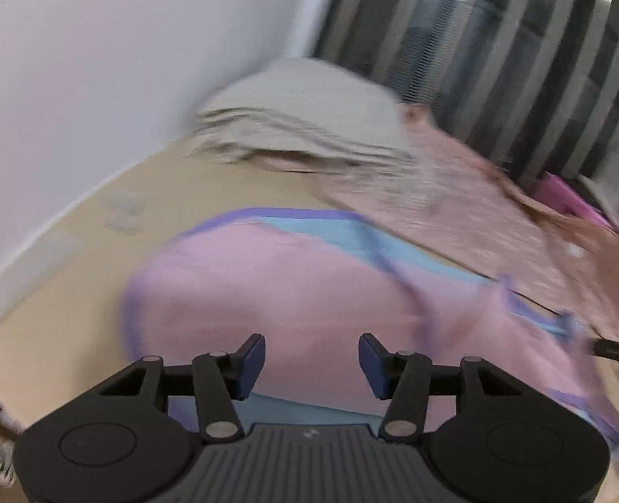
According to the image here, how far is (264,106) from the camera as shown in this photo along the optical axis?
1.183 feet

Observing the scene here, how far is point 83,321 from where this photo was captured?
158mm

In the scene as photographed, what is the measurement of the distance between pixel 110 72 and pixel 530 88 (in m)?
0.927

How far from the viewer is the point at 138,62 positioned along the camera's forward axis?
0.239 metres

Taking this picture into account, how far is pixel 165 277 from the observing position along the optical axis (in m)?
0.209

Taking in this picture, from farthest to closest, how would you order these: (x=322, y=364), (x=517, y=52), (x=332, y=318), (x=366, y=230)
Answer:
(x=517, y=52)
(x=366, y=230)
(x=332, y=318)
(x=322, y=364)

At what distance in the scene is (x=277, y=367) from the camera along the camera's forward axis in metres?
0.179

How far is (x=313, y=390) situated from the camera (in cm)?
17.3

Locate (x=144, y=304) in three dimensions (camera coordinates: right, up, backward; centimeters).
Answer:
(-11.3, -3.5, -18.6)

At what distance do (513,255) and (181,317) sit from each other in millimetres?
459

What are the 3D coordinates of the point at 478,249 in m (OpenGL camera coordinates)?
(0.229, 0.005, -0.372)

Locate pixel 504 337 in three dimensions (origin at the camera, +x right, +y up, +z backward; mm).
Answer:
(199, -86, -258)

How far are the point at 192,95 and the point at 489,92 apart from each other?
76.3cm

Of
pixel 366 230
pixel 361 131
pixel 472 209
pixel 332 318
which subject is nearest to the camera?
pixel 332 318

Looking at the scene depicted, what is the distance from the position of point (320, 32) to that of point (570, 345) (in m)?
0.899

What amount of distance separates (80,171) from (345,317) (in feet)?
0.915

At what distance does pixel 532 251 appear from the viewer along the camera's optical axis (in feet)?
1.474

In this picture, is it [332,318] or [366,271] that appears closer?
[332,318]

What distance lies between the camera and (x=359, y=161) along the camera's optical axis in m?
0.381

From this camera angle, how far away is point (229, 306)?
0.676 feet

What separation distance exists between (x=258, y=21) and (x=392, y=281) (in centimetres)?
53.6

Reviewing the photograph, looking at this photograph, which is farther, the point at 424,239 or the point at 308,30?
the point at 308,30

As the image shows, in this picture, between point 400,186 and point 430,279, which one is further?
point 400,186
